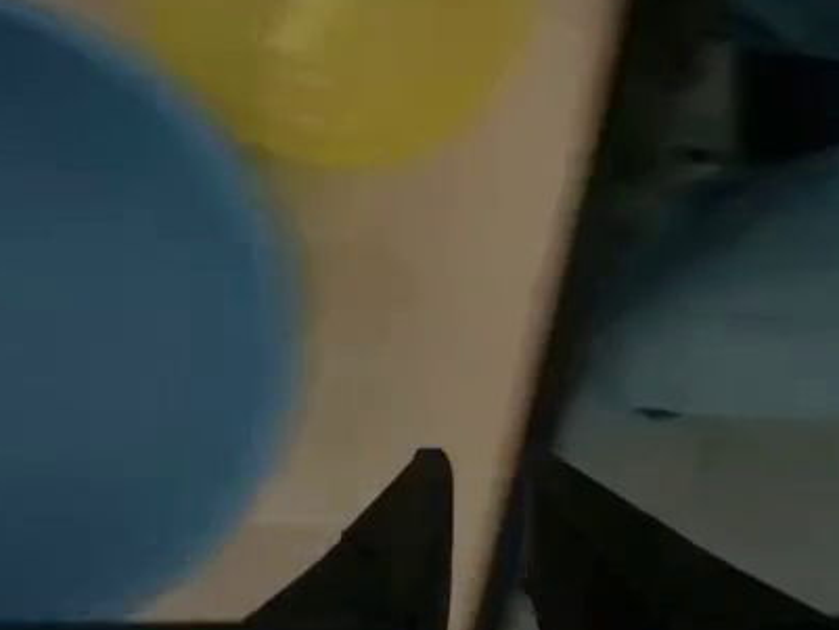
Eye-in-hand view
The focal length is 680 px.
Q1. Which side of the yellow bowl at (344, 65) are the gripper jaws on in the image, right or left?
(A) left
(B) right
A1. B

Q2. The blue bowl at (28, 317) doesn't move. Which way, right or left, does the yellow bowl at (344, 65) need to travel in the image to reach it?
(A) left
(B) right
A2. A

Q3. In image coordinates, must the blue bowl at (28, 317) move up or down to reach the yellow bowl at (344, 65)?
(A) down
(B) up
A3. B

